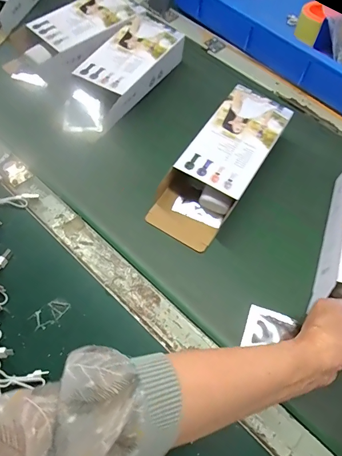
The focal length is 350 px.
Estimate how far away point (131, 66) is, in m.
0.543
